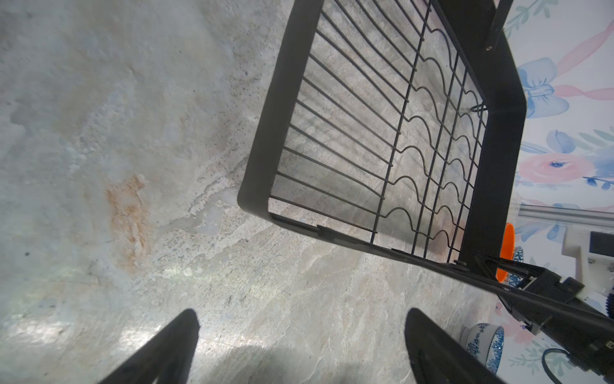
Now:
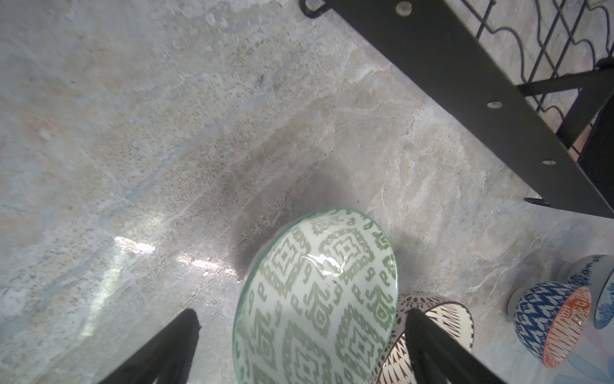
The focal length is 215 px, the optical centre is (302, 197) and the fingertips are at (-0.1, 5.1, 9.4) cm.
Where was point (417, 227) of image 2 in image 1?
[357, 355]
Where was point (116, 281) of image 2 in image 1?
out of view
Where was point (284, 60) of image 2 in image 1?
[249, 278]
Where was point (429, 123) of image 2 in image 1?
[362, 276]
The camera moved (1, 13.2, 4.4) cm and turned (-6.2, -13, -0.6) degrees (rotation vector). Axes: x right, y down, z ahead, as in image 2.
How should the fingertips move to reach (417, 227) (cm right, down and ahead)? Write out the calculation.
Same point in image 1: (357, 355)
Lens distortion: small, but non-square pixels can throw off triangulation
Estimated depth ≈ 22.9 cm
Right of the camera ≈ 12.3 cm
Down from the camera ≈ 3.0 cm
From the fingertips = (right, down, depth) - fingertips = (12.3, 3.0, 22.9) - (-0.1, 5.1, 9.4) = (12.4, -2.1, 13.5) cm
If I closed now, would that point be between the fingertips? no
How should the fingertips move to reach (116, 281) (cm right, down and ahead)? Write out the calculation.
Same point in image 1: out of view, so can't triangulate
Estimated depth ≈ 13.7 cm
Right of the camera ≈ -11.9 cm
Down from the camera ≈ 5.0 cm
From the fingertips = (right, down, depth) - fingertips = (-11.9, 5.0, 13.7) - (-0.1, 5.1, 9.4) = (-11.8, -0.1, 4.3) cm
If I closed now, would that point be between the fingertips? no
